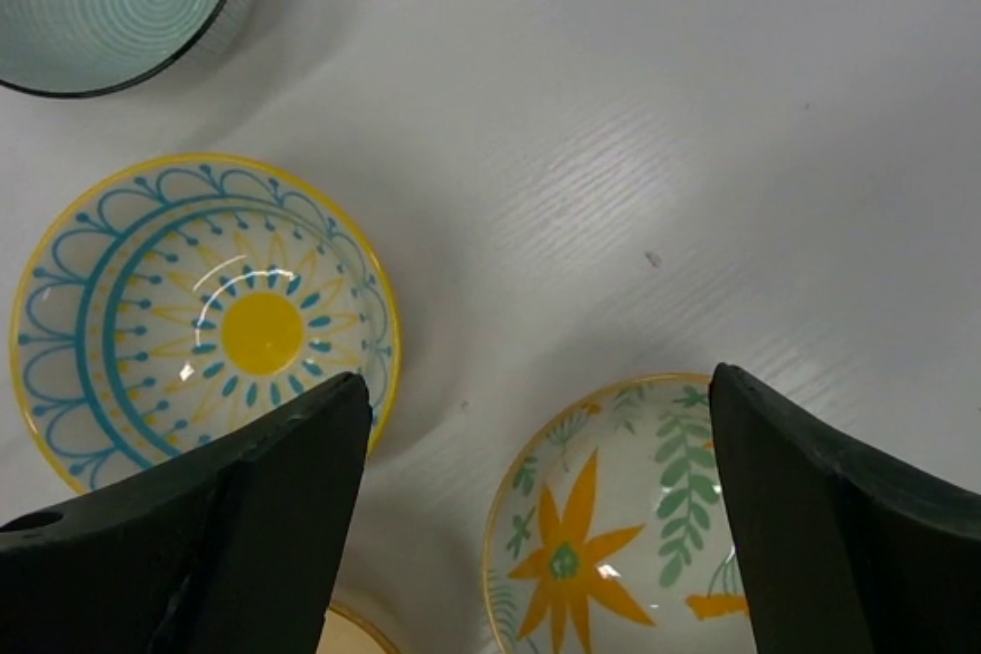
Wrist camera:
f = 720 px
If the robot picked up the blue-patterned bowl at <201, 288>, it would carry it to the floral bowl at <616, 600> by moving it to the right in the frame.
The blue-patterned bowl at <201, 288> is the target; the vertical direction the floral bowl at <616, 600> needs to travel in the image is up.
